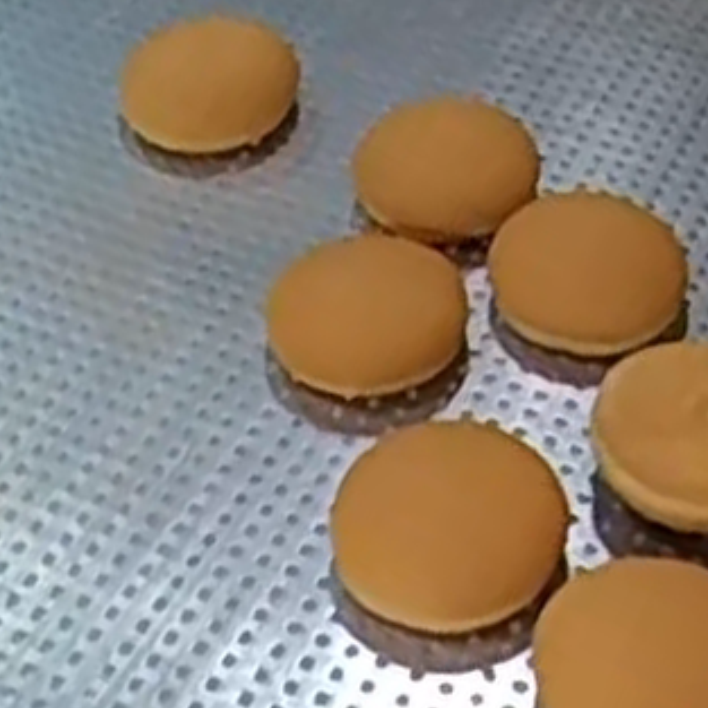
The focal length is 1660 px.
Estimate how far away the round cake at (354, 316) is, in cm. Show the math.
Edges: (263, 316), (469, 316)
True size ≈ 10.3 cm
Apparent size = 469 - 263 = 206 px
Depth = focal length * true size / apparent size = 1660 * 10.3 / 206 = 83.0 cm
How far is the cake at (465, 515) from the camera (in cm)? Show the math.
Edges: (328, 527), (569, 527)
True size ≈ 10.4 cm
Apparent size = 569 - 328 = 241 px
Depth = focal length * true size / apparent size = 1660 * 10.4 / 241 = 71.6 cm
